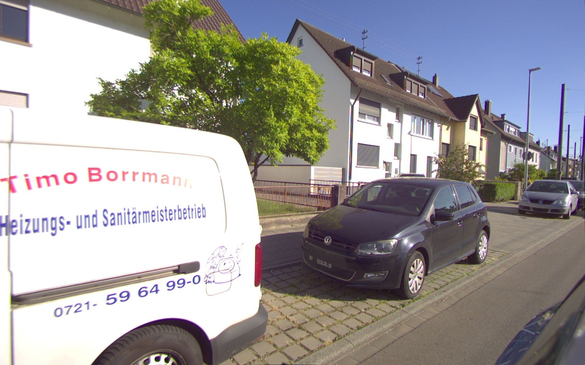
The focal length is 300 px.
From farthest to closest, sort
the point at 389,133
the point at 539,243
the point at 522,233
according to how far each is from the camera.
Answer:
the point at 389,133 → the point at 522,233 → the point at 539,243

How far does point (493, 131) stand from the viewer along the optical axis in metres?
37.7

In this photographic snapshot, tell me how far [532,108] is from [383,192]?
2222cm

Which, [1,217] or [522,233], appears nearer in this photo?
[1,217]

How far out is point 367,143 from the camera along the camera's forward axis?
747 inches

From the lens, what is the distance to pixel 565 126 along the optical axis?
27232 millimetres

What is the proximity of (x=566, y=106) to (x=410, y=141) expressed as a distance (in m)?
17.2

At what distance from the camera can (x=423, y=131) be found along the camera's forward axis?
2360 cm

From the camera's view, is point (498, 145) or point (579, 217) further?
point (498, 145)

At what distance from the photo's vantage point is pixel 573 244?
704 centimetres

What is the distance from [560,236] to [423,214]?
6.74 meters

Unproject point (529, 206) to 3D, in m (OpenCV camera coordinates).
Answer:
(9.73, 1.08, 12.22)

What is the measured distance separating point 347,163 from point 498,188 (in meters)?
8.65

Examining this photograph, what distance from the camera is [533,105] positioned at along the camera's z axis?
20475mm

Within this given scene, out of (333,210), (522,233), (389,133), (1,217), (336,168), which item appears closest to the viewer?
(1,217)

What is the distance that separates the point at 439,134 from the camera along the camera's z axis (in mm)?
25234

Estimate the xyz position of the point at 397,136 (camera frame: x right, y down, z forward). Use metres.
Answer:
(7.61, -2.91, 21.22)

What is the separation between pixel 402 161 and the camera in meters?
21.7

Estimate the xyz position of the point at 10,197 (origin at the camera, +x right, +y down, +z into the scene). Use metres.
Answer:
(-1.24, 0.08, 1.35)

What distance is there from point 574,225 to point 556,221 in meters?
0.60

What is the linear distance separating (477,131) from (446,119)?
4.36 meters

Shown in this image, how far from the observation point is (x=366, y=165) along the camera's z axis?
19102 mm

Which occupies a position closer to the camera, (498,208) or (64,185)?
(64,185)
